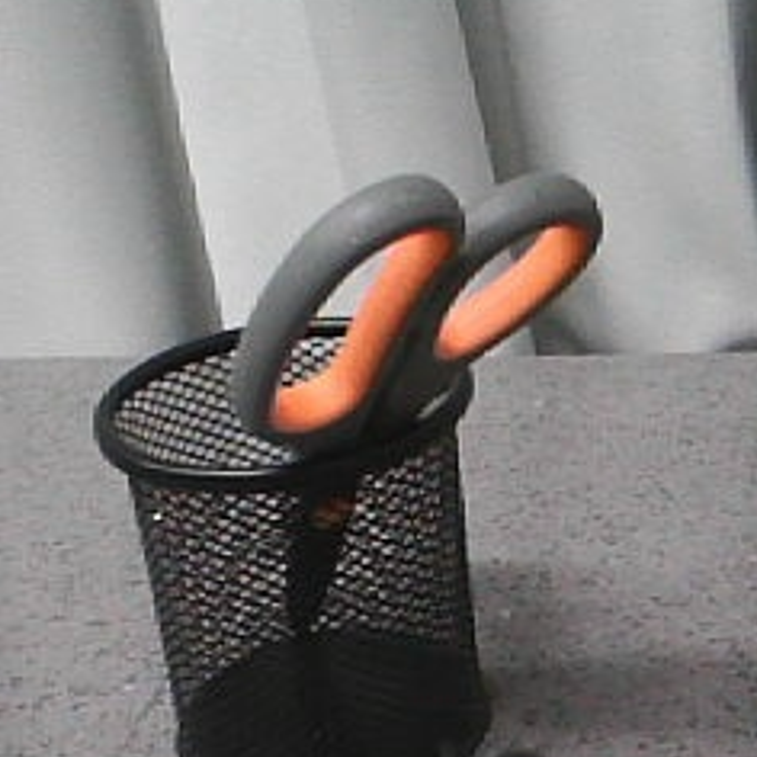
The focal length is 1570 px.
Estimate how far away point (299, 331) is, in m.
0.295
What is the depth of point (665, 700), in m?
0.405
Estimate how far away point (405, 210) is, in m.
0.278
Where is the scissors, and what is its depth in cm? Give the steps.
Position in the image: (418, 328)
Edge pixels: (246, 426), (532, 174)
Size in the image = sqrt((532 - 246)^2 + (426 - 174)^2) = 381 px
True size: about 7.5 cm
Depth = focal length * true size / size in the image = 1570 * 7.5 / 381 = 30.9 cm
